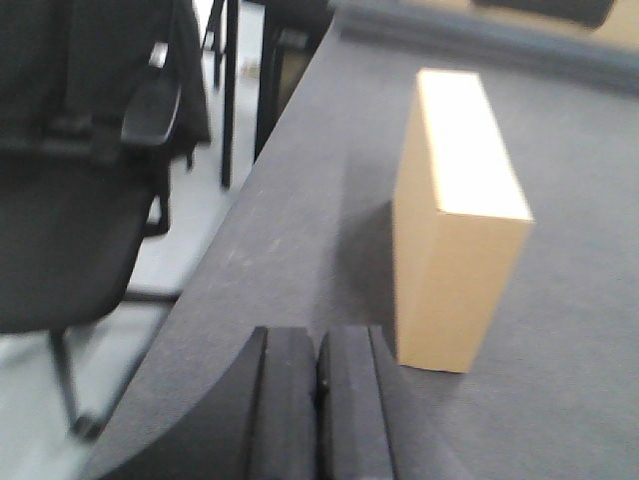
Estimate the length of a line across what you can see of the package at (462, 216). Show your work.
Actual span ~ 27.8 cm
Edge pixels: (462, 72), (462, 372)
Span in the image = 372 - 72 = 300 px
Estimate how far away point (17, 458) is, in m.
1.02
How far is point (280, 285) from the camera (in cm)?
43.8
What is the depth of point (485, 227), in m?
0.31
